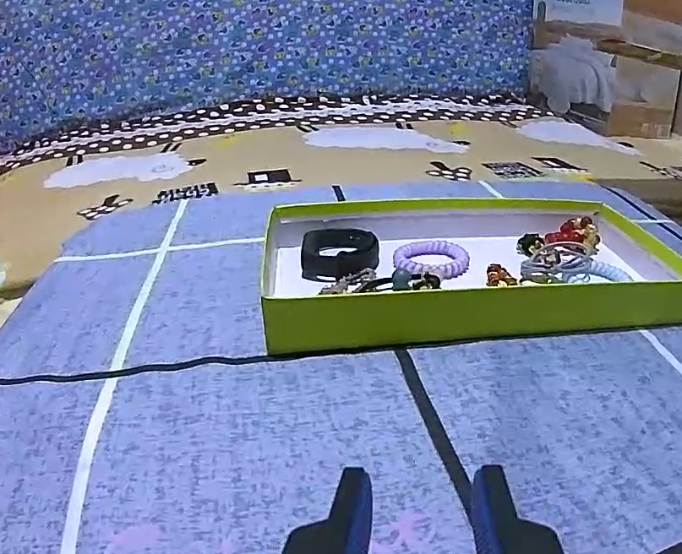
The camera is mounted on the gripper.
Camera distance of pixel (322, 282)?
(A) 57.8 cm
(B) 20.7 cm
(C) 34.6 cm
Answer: (C) 34.6 cm
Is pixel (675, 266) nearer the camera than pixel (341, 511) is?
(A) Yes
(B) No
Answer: (B) No
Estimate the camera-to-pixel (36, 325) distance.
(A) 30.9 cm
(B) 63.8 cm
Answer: (A) 30.9 cm
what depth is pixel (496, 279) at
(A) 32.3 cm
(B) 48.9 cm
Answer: (A) 32.3 cm
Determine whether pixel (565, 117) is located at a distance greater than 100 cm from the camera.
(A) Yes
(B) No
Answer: (A) Yes
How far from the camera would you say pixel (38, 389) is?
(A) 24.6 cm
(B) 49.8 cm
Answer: (A) 24.6 cm
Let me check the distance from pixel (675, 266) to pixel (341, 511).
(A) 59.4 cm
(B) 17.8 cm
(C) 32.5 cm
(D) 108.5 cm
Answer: (C) 32.5 cm
